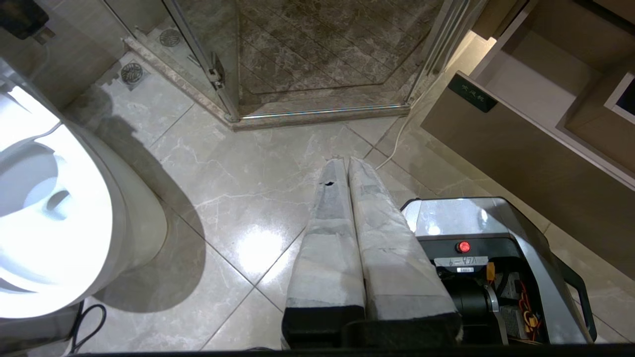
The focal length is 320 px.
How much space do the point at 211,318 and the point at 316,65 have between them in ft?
2.85

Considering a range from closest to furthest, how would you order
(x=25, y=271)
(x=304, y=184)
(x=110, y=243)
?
(x=110, y=243) → (x=25, y=271) → (x=304, y=184)

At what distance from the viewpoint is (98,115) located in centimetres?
108.9

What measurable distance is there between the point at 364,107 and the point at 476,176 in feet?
1.39

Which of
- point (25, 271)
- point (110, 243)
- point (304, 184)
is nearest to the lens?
point (110, 243)

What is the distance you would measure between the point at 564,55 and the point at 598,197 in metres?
0.43

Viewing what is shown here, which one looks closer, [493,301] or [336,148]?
[493,301]

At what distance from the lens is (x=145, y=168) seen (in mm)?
1035

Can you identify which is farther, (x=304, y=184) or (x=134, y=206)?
(x=304, y=184)

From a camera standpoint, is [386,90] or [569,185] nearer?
[569,185]

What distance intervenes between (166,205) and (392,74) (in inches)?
34.02

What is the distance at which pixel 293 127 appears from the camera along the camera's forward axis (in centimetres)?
107.8

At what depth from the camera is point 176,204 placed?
3.292 feet

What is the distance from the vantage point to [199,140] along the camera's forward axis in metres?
1.06

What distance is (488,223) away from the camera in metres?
0.76

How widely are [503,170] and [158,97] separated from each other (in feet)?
3.52

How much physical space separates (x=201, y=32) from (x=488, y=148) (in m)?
0.69

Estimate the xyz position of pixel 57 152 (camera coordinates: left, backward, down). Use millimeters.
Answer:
(534, -676, -67)

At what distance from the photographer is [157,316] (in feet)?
3.05

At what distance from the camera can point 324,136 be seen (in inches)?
42.19

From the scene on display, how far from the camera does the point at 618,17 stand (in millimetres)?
718

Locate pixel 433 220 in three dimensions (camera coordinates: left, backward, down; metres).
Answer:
(-0.280, -0.767, 0.086)

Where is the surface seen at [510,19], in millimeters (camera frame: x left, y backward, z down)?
(-506, -835, -428)
